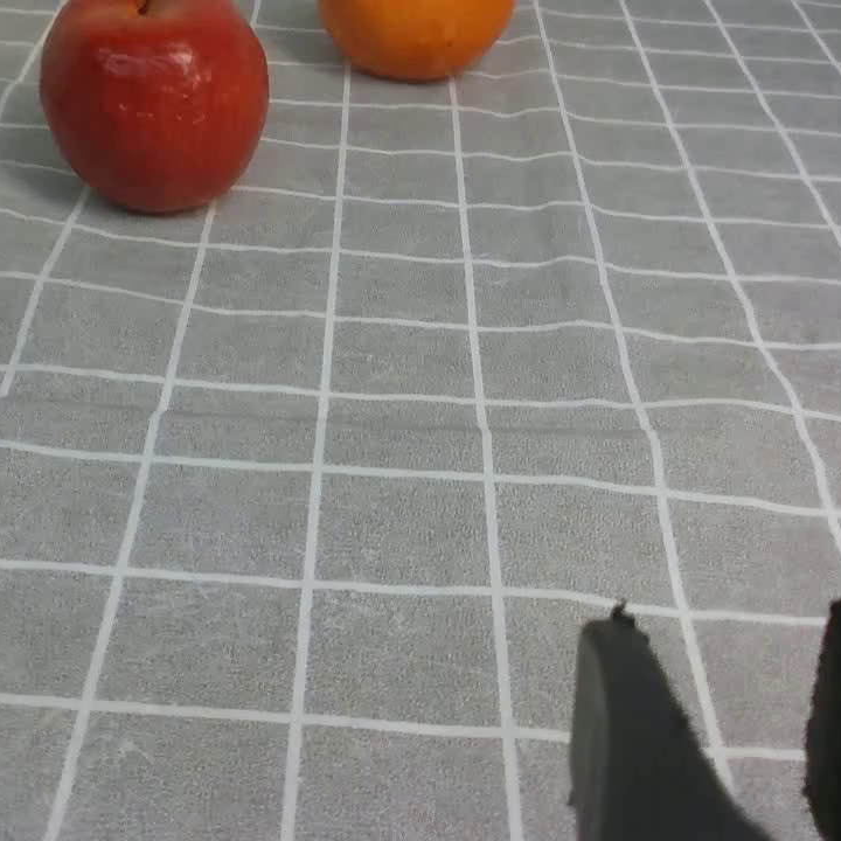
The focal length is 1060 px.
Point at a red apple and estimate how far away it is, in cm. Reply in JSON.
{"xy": [152, 62], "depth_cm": 34.8}
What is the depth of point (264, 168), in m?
0.423
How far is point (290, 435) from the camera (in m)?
0.308
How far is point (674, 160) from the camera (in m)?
0.438
